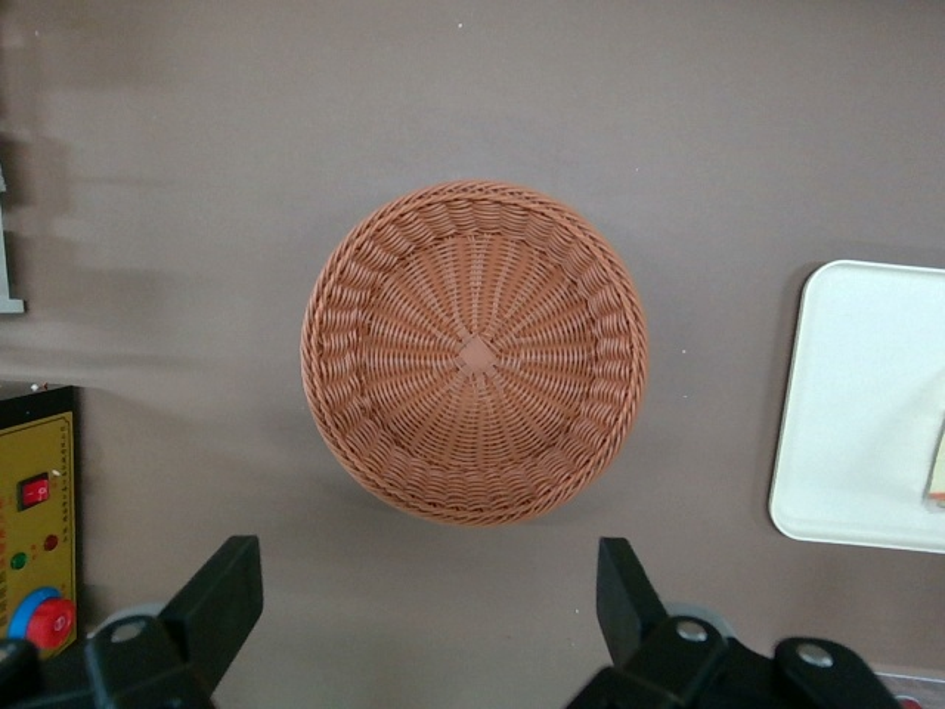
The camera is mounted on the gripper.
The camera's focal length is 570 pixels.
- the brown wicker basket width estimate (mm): 288
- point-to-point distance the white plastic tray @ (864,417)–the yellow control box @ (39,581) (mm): 763
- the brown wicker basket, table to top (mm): 56
